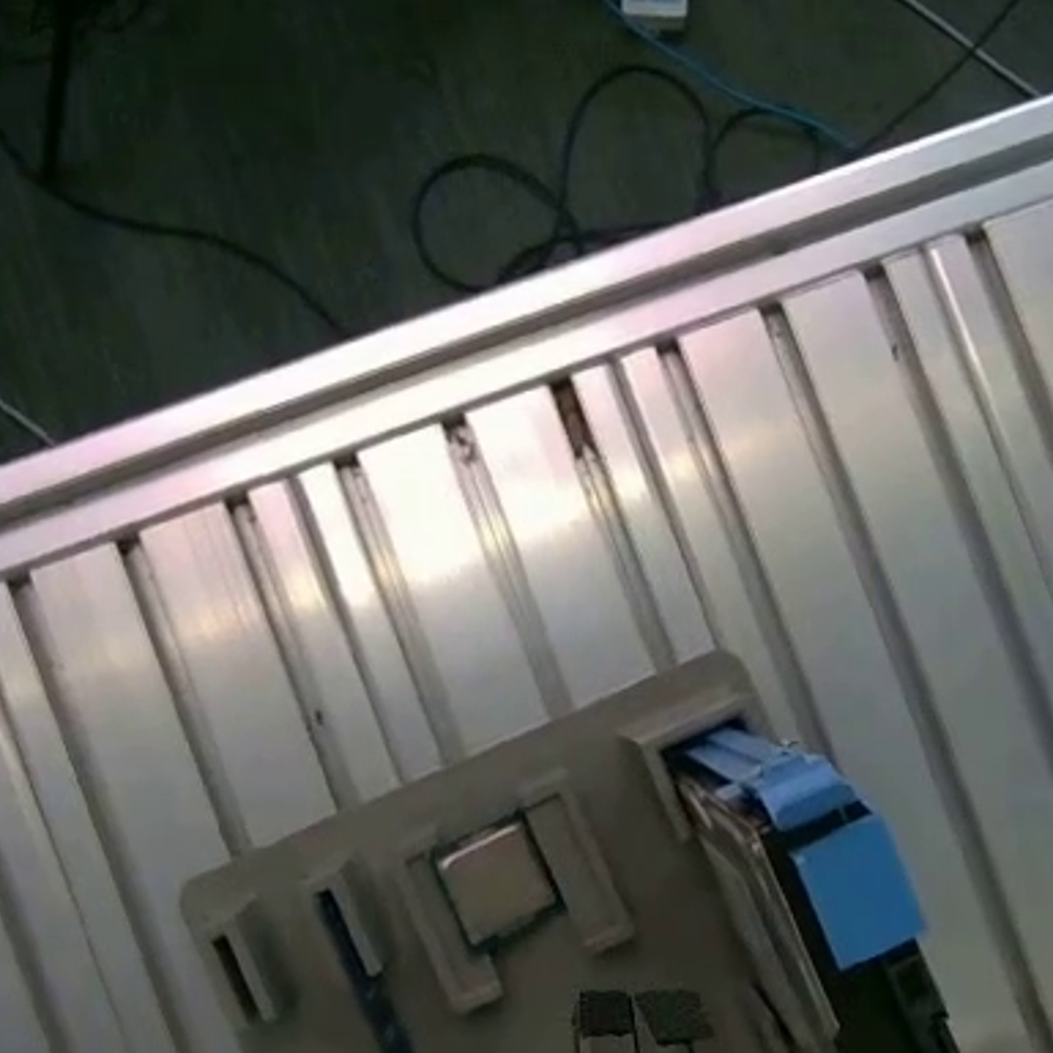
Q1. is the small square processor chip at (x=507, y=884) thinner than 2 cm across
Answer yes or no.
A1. No

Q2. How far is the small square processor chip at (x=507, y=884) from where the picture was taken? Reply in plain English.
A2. Along the camera's viewing axis, the small square processor chip at (x=507, y=884) is 35.8 cm out.

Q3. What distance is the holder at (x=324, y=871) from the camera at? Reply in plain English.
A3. The depth of the holder at (x=324, y=871) is 35.0 cm.

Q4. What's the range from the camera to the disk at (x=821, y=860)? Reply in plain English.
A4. Relative to the camera, the disk at (x=821, y=860) sits at a depth of 21.8 cm.

